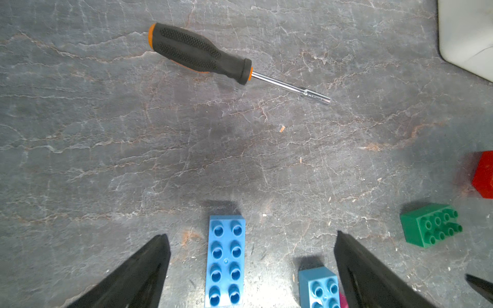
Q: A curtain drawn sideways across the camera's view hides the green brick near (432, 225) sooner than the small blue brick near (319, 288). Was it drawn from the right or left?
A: right
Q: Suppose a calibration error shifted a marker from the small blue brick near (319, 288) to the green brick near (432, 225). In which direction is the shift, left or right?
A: right
